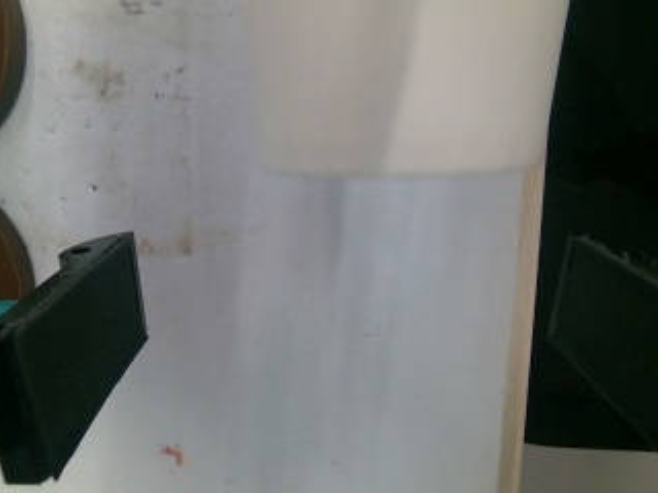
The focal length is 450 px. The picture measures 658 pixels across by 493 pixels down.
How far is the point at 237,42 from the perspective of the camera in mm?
177

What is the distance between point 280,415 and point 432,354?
0.236 ft

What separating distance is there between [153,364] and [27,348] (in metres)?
0.138

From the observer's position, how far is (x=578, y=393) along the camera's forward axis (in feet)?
1.155

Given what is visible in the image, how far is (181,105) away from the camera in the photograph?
0.178 m

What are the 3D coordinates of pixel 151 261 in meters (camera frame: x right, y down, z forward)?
(-0.075, 0.007, 0.184)

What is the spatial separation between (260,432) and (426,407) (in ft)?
0.244

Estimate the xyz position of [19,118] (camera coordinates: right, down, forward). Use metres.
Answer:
(-0.126, -0.052, 0.174)

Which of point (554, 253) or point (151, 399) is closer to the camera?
point (151, 399)

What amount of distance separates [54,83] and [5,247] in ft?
0.225

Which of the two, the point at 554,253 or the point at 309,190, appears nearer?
the point at 309,190

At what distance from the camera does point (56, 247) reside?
0.180 meters

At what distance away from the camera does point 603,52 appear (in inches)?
12.23

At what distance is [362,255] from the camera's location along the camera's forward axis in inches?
7.49

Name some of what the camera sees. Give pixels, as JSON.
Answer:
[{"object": "white cup wall", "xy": [406, 85]}]

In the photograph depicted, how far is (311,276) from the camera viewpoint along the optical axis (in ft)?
0.622

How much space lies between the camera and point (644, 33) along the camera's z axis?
30.4 cm

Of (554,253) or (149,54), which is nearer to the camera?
(149,54)
